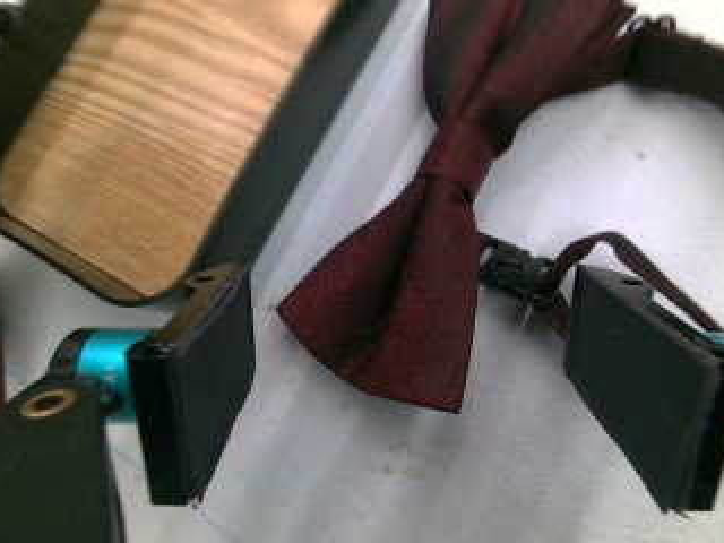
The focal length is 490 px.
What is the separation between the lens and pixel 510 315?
0.133 m

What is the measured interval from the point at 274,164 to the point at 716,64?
115mm

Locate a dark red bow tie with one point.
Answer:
(415, 272)

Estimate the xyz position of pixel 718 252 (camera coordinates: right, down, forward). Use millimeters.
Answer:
(93, -5, 127)

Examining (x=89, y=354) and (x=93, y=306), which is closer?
(x=89, y=354)

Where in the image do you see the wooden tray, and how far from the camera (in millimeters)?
(130, 145), 156 millimeters

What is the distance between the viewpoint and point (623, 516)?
0.119 meters

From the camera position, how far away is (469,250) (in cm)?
11.5

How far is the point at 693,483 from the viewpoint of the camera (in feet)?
0.218

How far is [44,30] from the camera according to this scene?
0.519ft

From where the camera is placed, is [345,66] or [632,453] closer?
[632,453]

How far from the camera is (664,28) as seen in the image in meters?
0.126

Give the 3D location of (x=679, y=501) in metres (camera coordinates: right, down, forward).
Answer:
(0.044, 0.032, 0.068)

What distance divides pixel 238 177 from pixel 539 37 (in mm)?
83

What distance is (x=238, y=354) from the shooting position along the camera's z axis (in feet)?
0.312

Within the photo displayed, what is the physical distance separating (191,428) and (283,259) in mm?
82

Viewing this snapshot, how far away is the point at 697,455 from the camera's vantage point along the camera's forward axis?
65 mm

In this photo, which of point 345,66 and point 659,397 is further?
point 345,66

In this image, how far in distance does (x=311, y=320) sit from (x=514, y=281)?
0.180 feet
